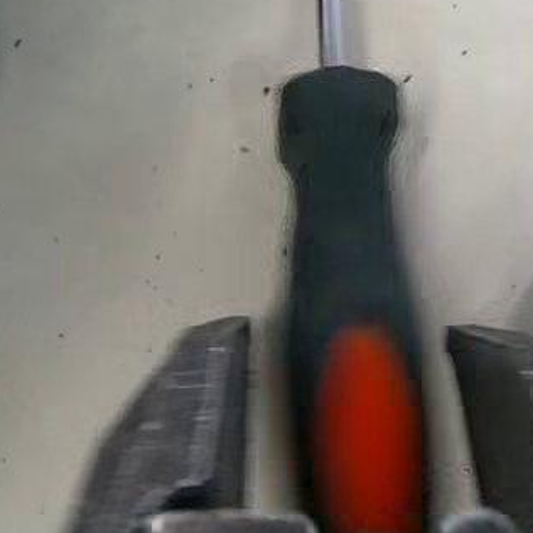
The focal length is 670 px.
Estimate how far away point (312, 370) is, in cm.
9.6
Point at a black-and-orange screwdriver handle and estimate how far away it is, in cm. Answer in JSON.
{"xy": [353, 355], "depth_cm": 9.6}
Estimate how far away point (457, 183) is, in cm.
12.2
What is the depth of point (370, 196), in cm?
11.1
